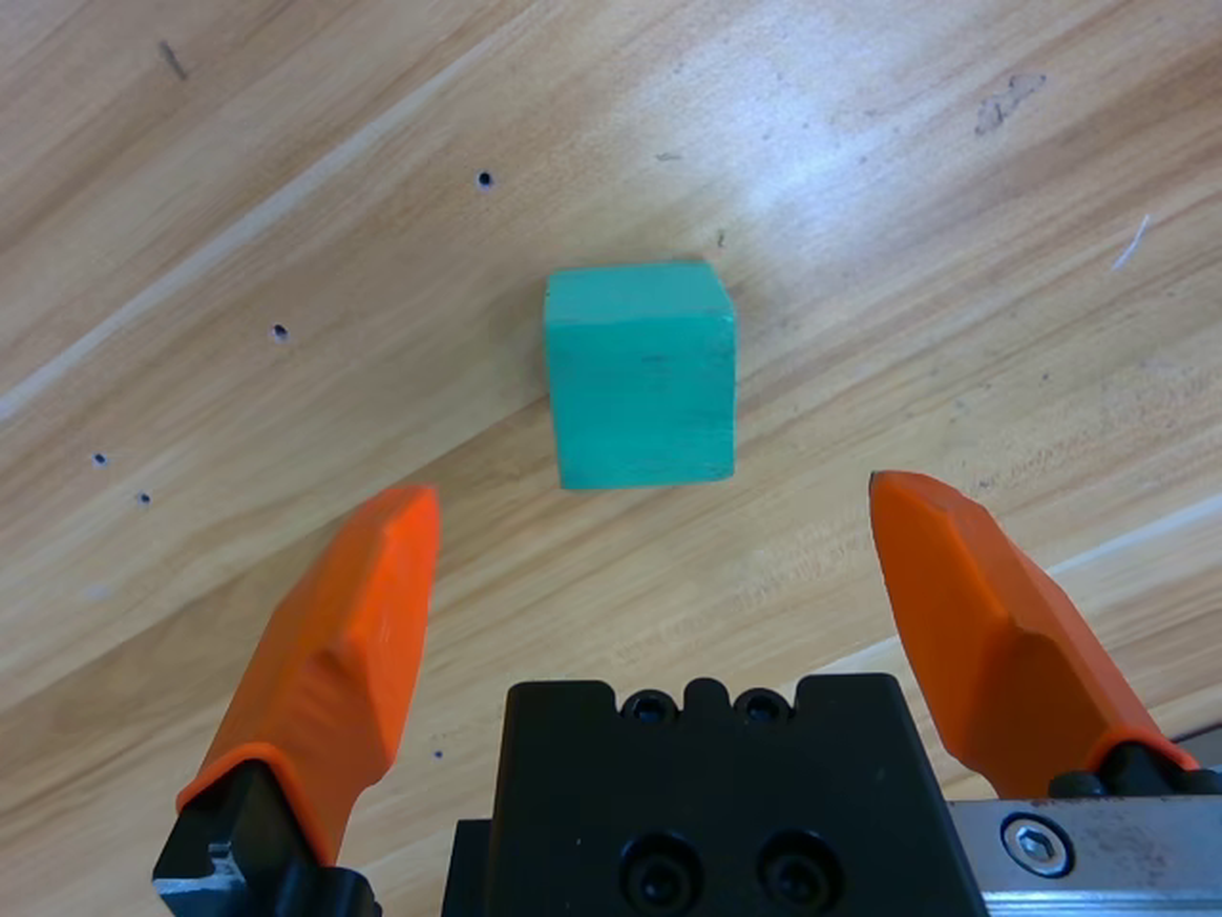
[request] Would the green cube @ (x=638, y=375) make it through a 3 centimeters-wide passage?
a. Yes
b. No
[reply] b. No
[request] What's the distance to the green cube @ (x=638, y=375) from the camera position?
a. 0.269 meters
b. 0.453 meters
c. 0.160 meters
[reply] c. 0.160 meters
